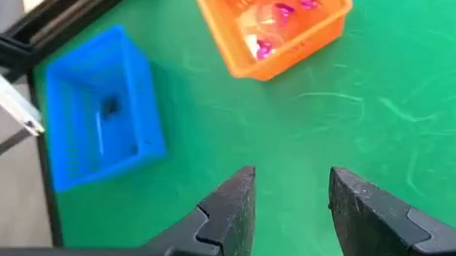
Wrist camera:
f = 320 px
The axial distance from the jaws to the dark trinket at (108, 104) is 28 cm.
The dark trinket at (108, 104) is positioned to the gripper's left.
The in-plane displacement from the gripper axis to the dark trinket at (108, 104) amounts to 21 cm left and 5 cm down.
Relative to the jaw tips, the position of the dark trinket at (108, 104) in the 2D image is higher.
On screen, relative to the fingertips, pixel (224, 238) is lower.
